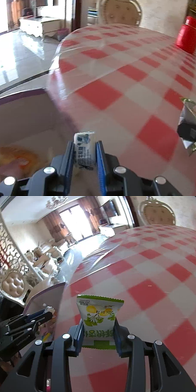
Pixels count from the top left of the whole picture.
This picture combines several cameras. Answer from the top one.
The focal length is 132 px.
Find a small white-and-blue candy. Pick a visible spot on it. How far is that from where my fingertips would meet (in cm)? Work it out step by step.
Where the fingertips would meet: at (85, 147), depth ≈ 13.1 cm
Small white-and-blue candy: at (84, 151), depth ≈ 11.8 cm
Ahead = object depth - fingertip depth = 11.8 - 13.1 = -1.3 cm
Right of the fingertips ≈ -0.2 cm
Down from the fingertips ≈ 0.0 cm
Distance = √(ahead² + right² + down²) = √((-1.3)² + (-0.2)² + 0.0²) = 1.3 cm
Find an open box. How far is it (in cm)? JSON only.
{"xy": [0, 118], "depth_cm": 22.6}
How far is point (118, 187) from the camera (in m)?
0.07
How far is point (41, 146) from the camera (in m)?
0.28
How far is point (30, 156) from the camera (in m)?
0.22
